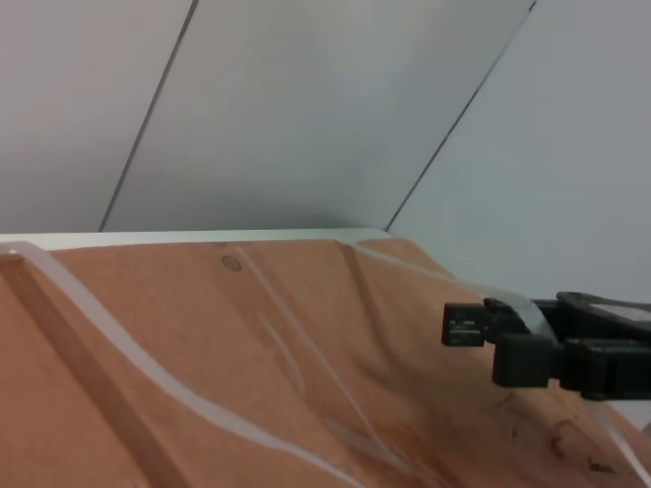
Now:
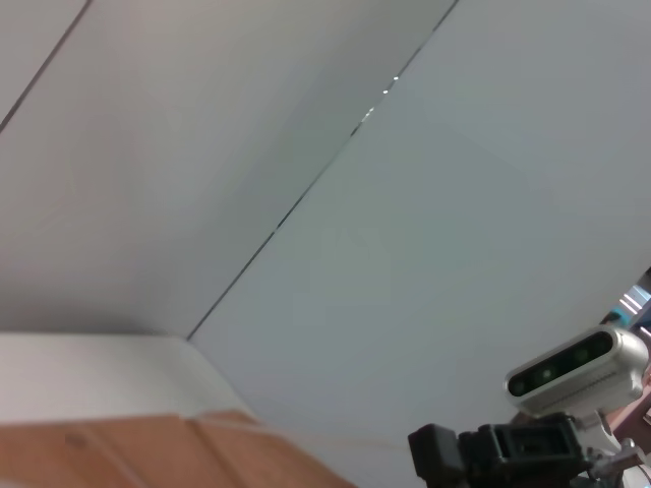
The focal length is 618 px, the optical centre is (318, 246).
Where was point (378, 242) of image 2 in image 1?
[605, 93]
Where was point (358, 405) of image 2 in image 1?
[590, 280]
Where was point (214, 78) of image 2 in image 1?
out of view
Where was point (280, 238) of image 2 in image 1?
[482, 107]
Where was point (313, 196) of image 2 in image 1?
[519, 53]
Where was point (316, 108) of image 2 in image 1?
out of view
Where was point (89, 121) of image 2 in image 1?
out of view
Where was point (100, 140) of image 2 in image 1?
[289, 17]
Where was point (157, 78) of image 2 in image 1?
out of view
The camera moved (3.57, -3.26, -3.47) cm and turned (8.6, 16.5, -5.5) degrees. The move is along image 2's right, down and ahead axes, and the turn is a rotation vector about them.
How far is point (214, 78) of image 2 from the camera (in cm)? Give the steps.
Same point in image 1: out of view, so can't triangulate
Depth by eye: about 65.7 cm
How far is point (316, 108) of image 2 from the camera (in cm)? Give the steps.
Same point in image 1: out of view, so can't triangulate
Depth by eye: about 78.6 cm
